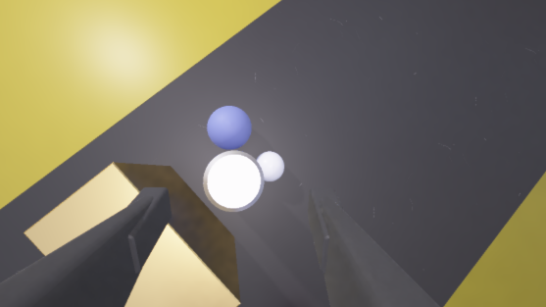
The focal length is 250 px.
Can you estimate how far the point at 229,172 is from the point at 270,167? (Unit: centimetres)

10.7 cm

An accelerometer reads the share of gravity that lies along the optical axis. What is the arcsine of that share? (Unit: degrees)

79 deg

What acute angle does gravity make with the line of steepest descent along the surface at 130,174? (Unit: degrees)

1 deg

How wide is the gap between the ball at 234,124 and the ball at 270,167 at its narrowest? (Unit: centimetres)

2.5 cm

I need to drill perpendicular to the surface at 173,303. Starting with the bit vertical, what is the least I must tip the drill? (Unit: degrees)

0 deg

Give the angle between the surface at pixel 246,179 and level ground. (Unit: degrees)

0 deg

